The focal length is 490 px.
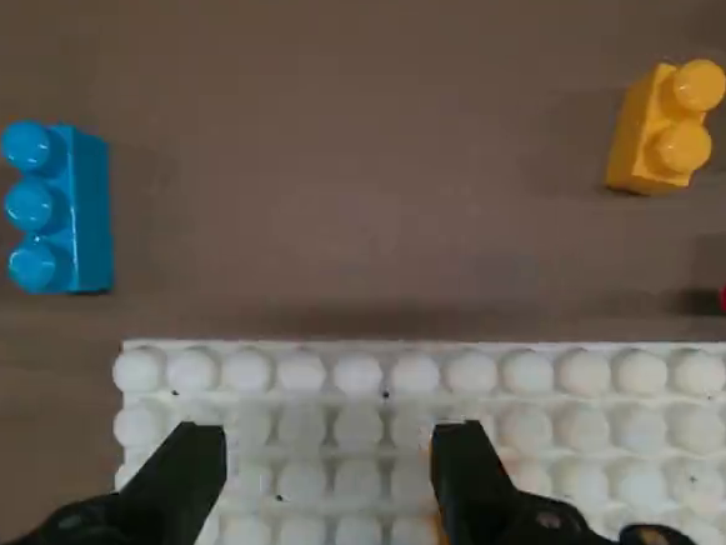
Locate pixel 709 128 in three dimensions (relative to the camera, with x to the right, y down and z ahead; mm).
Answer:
(215, -90, 299)

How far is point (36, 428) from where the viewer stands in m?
0.310

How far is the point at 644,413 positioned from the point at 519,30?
239mm

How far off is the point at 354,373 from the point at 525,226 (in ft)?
0.459

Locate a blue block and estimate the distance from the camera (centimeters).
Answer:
(59, 209), 26.2 centimeters

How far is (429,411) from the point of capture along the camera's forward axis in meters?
0.271

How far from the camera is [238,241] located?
0.306 metres

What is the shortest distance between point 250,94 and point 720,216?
304 mm

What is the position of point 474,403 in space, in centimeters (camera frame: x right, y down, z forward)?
(6.3, 7.4, 27.4)

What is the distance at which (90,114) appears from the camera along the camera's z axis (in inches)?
12.16

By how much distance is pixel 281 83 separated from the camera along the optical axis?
305mm

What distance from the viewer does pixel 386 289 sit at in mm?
304

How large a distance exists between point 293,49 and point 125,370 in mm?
218

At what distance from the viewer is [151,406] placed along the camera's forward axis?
275 mm

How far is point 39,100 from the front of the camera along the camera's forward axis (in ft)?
1.016

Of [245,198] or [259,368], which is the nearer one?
[259,368]

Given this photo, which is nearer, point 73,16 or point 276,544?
point 276,544
